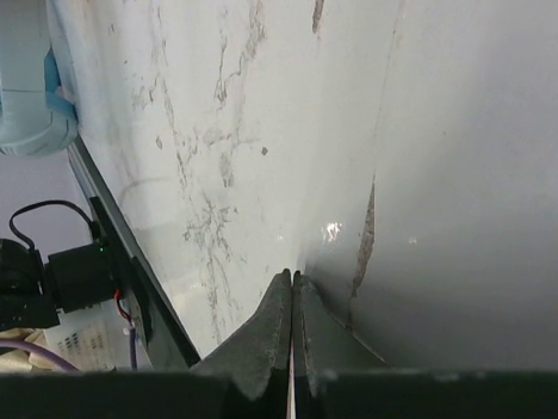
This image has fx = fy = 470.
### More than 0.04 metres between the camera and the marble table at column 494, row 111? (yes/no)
yes

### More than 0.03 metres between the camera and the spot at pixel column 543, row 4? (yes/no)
yes

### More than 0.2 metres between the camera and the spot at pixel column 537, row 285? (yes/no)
no

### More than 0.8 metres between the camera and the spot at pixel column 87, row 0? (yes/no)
no

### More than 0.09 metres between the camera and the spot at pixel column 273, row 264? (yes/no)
yes

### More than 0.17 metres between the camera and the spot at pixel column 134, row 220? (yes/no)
yes

